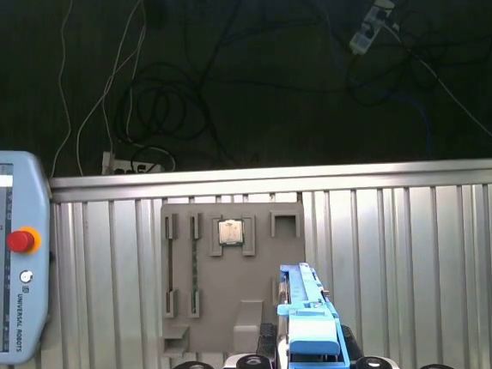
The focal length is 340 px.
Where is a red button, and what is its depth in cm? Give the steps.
Pixel: (20, 239)
Opposite edges: (21, 231), (21, 252)
Size in the image = 252 - 231 = 21 px
Real size: about 2.8 cm
Distance = focal length * real size / size in the image = 340 * 2.8 / 21 = 45.3 cm
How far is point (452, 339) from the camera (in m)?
0.506
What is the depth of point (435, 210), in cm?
50.7
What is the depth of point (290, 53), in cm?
132.6
